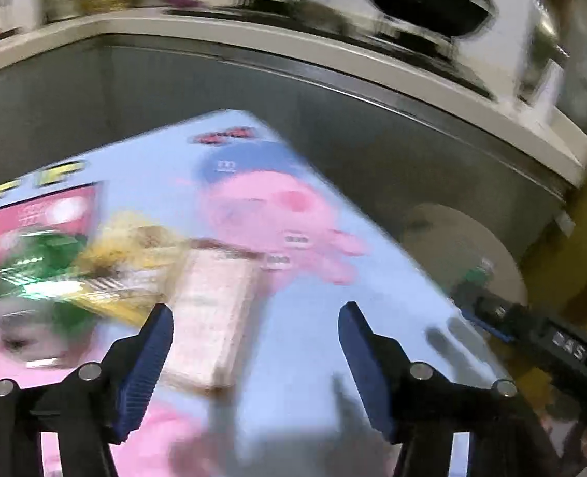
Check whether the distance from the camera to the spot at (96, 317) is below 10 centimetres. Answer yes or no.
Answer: no
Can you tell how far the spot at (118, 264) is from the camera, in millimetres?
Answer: It's about 213 millimetres away.
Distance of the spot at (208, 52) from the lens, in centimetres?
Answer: It's 55.8 centimetres away.
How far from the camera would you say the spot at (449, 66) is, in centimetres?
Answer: It's about 54.4 centimetres away.
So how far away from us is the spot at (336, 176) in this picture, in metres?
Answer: I'd say 0.627 metres.
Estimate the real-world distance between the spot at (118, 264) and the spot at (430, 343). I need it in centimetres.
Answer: approx 26.6 centimetres
